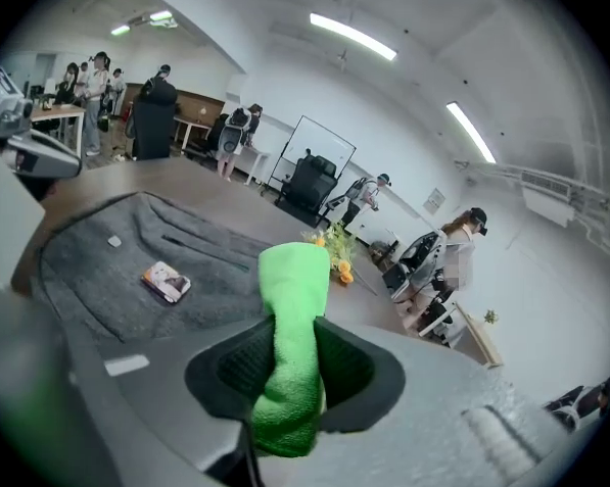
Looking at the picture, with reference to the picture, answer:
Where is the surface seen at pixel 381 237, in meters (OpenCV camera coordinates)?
(1.925, -0.150, 3.675)

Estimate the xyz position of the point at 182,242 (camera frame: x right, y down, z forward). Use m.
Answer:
(-0.216, -0.001, 0.228)

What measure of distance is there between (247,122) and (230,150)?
0.51 metres

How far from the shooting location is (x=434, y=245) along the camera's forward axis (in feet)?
3.40

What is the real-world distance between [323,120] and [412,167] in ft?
7.05

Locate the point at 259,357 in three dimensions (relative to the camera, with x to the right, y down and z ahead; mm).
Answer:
(-27, 69, 78)

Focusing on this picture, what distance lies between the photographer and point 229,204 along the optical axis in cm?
50.6

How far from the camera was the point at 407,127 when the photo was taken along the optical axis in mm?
2441

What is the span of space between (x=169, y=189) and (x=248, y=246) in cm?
38.2

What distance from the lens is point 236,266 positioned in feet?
0.80

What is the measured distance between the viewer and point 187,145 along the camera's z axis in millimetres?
2672

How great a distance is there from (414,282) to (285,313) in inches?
57.17

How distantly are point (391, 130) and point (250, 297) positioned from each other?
12.587 ft

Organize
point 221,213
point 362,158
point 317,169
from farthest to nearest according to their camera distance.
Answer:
1. point 362,158
2. point 317,169
3. point 221,213

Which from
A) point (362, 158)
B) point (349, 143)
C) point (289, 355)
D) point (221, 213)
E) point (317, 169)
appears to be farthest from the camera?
point (362, 158)

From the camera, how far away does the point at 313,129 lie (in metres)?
2.47

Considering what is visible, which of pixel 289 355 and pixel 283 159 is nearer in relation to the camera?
pixel 289 355

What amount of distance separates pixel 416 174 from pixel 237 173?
13.361 ft

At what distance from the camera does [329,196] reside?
3363 mm

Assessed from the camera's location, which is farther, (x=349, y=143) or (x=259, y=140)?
(x=259, y=140)

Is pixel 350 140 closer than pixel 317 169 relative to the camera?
No

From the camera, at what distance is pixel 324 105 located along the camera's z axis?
2.46 m

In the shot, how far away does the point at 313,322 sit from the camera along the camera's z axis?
96 millimetres
